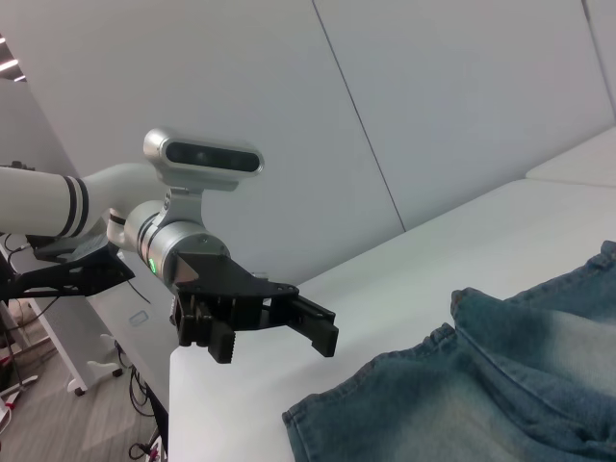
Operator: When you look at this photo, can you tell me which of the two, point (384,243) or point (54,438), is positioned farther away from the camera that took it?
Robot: Point (54,438).
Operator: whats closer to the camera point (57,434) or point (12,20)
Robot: Point (12,20).
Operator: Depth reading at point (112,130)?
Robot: 31.0 inches.
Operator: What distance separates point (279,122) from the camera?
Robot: 32.8 inches.
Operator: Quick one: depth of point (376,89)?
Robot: 33.5 inches.
